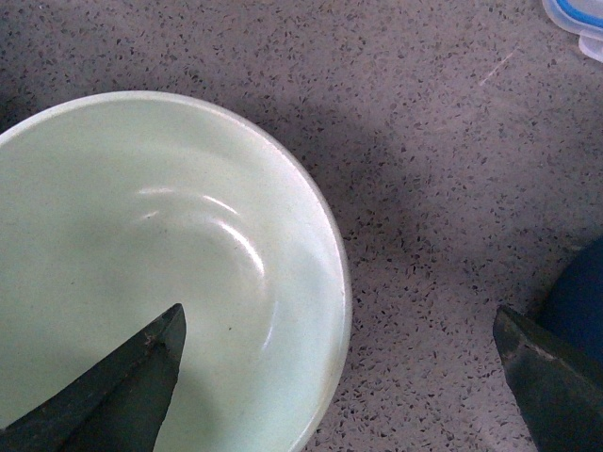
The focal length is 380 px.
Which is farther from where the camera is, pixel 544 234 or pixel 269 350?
pixel 544 234

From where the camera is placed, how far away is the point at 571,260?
17.9 centimetres

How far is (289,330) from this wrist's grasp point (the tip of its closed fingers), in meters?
0.055

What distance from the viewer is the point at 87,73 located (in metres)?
0.179

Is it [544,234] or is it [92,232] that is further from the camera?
[544,234]

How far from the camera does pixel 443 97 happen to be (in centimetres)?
18.6

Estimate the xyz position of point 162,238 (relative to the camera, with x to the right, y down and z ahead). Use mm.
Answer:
(-63, 4, 169)

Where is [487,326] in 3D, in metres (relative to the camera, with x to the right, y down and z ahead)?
(0.086, 0.045, 0.174)

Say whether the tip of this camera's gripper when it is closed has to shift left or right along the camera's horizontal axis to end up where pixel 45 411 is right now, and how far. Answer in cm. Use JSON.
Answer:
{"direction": "left", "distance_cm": 5.1}

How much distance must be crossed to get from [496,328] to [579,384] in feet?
0.095

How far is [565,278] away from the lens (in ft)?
0.549

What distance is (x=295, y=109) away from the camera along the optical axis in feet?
0.598

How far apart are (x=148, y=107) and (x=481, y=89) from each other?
0.521ft

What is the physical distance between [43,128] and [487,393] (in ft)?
0.668

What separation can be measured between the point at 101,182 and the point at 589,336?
7.67 inches

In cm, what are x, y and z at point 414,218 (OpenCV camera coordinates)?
(5.3, -0.6, 17.8)

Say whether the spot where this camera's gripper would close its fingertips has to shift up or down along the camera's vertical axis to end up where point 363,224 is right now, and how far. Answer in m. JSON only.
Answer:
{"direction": "up", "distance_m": 0.025}

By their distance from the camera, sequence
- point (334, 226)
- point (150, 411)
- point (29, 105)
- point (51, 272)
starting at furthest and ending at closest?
1. point (29, 105)
2. point (51, 272)
3. point (334, 226)
4. point (150, 411)

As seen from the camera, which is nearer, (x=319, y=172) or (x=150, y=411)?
(x=150, y=411)

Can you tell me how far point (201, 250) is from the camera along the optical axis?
169 mm

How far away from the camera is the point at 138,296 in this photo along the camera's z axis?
0.547 ft

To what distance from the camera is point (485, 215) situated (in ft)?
0.590

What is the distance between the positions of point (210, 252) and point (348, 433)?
0.332 ft

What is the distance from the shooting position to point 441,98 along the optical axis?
0.186m

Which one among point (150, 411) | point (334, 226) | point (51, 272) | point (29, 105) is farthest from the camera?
point (29, 105)

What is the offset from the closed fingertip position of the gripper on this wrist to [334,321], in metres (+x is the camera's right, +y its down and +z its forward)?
(0.002, 0.005, 0.014)

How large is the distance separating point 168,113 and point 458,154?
0.135 metres
